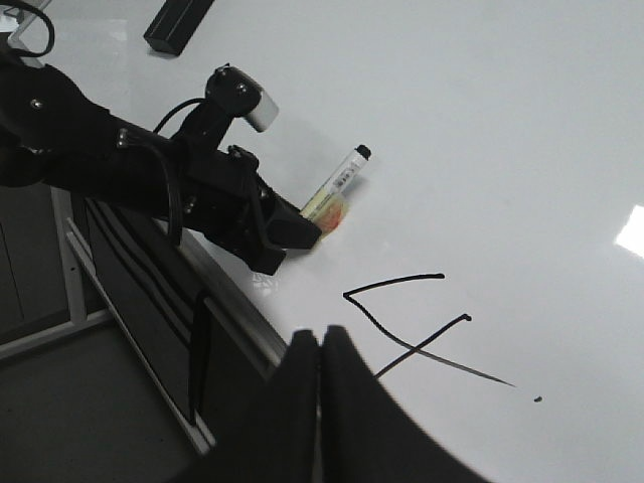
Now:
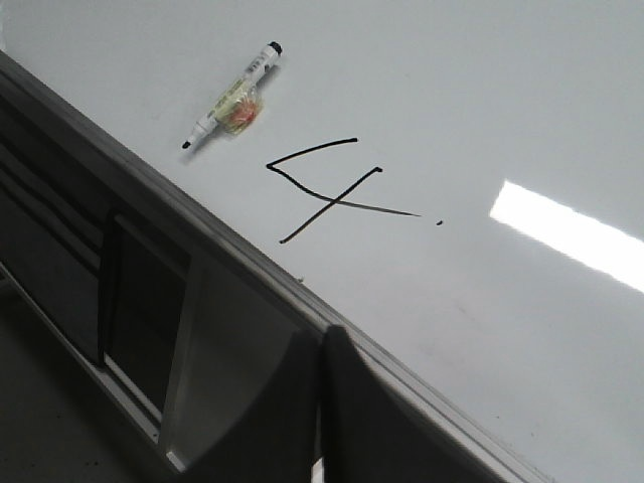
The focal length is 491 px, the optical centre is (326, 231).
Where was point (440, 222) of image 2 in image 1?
[538, 399]
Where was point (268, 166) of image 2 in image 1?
[345, 295]
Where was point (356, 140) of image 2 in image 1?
[443, 276]
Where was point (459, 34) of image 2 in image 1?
[574, 156]
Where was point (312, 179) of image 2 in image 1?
[391, 318]
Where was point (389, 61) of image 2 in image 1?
[487, 183]
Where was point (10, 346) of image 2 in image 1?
[124, 366]
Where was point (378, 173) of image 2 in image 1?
[467, 322]
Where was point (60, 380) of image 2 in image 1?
[164, 404]
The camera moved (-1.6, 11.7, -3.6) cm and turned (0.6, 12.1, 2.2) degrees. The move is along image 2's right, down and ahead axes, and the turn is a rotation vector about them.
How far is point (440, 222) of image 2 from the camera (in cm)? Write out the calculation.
Match in image 1: (538, 399)
Lens distortion: small
With the camera's turn undone = (538, 399) rotated by (-0.6, -12.1, -2.2) degrees = (430, 388)
Shift in y = 388 − 222 = 166 px
Pixels from centre = 388 − 231 = 157 px
Depth = (focal length × move down − pixels from centre × move ahead) / shift = (491 × 11.7 − 157 × (-3.6)) / 166 = (5744.7 − (-565.2)) / 166 = 6309.9 / 166 = 38.0 cm
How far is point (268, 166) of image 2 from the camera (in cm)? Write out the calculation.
Match in image 1: (345, 295)
Lens distortion: small
With the camera's turn undone = (345, 295) rotated by (-0.6, -12.1, -2.2) degrees = (243, 302)
Shift in y = 302 − 166 = 136 px
Pixels from centre = 302 − 231 = 71 px
Depth = (focal length × move down − pixels from centre × move ahead) / shift = (491 × 11.7 − 71 × (-3.6)) / 136 = (5744.7 − (-255.6)) / 136 = 6000.3 / 136 = 44.1 cm
